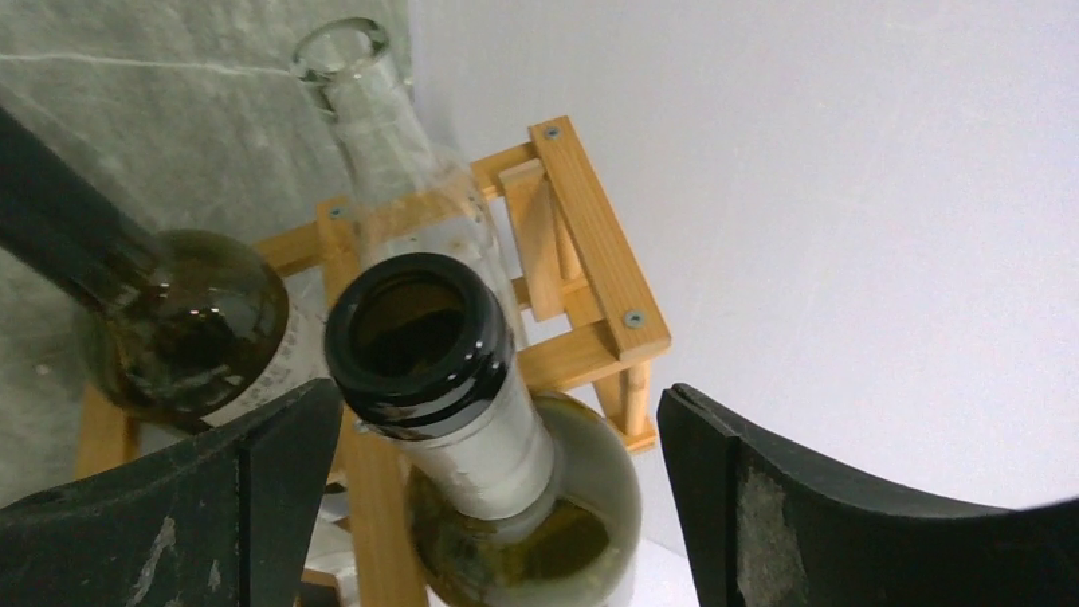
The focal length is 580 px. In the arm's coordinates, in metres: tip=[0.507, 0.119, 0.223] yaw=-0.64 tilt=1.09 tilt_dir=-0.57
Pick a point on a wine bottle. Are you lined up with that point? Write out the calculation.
Wine bottle: at (416, 208)
Spot straight below the gripper: (165, 248)
Offset right in the picture: about 0.056 m
Offset up in the picture: about 0.000 m
Picture right, in the arm's axes = (cos(yaw), sin(yaw)) = (cos(-0.64), sin(-0.64)) = (0.802, -0.597)
Picture up, in the arm's axes = (-sin(yaw), cos(yaw)) = (0.597, 0.802)
Move = offset right * picture right + offset up * picture up = 0.056 * (0.802, -0.597) + 0.000 * (0.597, 0.802) = (0.045, -0.033) m
Goal = tip + move = (0.507, 0.119) + (0.045, -0.033) = (0.552, 0.086) m
Length of the move = sqrt(0.045^2 + (-0.033)^2) = 0.056 m
Lined up (within 0.02 m)? 0.056 >= 0.02, so no
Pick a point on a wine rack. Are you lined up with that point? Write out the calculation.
Wine rack: at (571, 289)
Spot straight below the gripper: (165, 248)
Offset right in the picture: about 0.170 m
Offset up in the picture: about -0.128 m
Picture right, in the arm's axes = (cos(yaw), sin(yaw)) = (cos(-0.64), sin(-0.64)) = (0.802, -0.597)
Picture up, in the arm's axes = (-sin(yaw), cos(yaw)) = (0.597, 0.802)
Move = offset right * picture right + offset up * picture up = 0.170 * (0.802, -0.597) + (-0.128) * (0.597, 0.802) = (0.060, -0.204) m
Goal = tip + move = (0.507, 0.119) + (0.060, -0.204) = (0.567, -0.085) m
Length of the move = sqrt(0.060^2 + (-0.204)^2) = 0.213 m
Lined up (within 0.02 m)? 0.213 >= 0.02, so no
